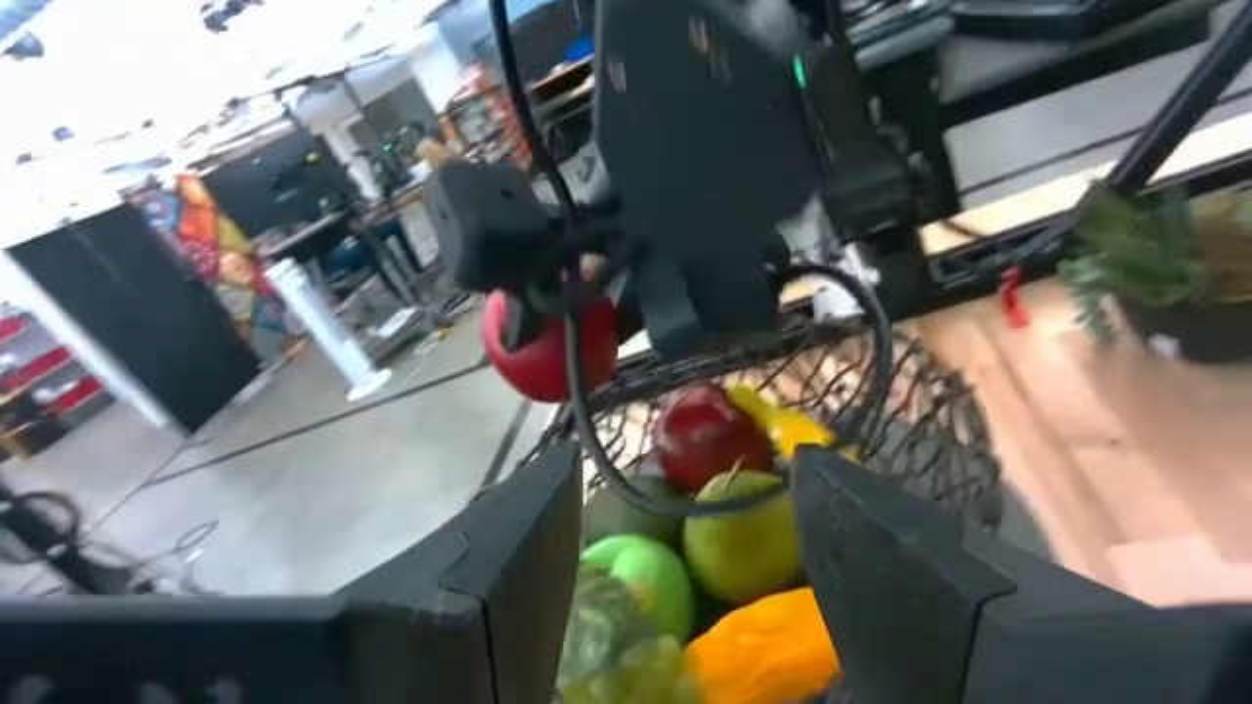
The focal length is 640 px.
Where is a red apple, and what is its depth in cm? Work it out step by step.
Position in the image: (699, 435)
Opposite edges: (651, 449), (753, 421)
Apparent span = √((753 − 651)² + (449 − 421)²) = 106 px
Physical span ≈ 7.5 cm
Depth = focal length × physical span / apparent span = 640 × 7.5 / 106 = 45.3 cm
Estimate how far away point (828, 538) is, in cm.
9.0
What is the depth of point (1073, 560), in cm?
32.9
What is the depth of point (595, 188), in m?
0.27
